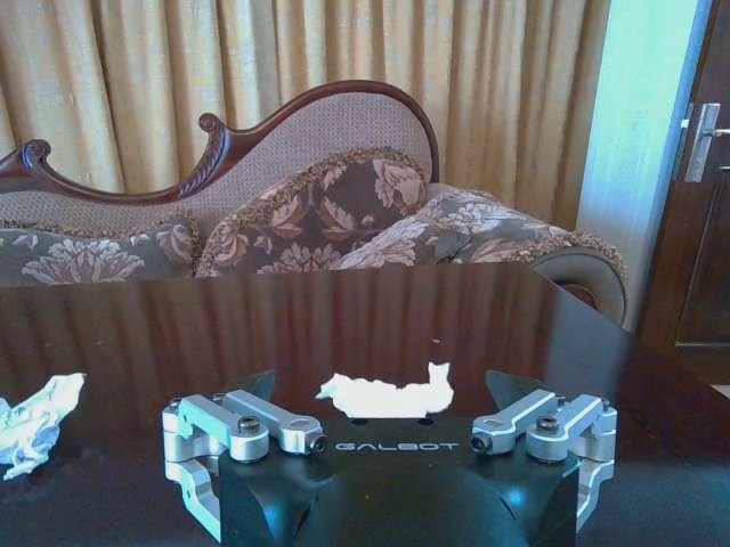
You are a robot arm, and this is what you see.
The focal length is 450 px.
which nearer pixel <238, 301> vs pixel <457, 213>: Pixel <238, 301>
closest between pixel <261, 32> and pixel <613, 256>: Pixel <613, 256>
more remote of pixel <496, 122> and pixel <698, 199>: Pixel <496, 122>
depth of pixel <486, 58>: 2.1 m
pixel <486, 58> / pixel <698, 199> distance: 1.2 m
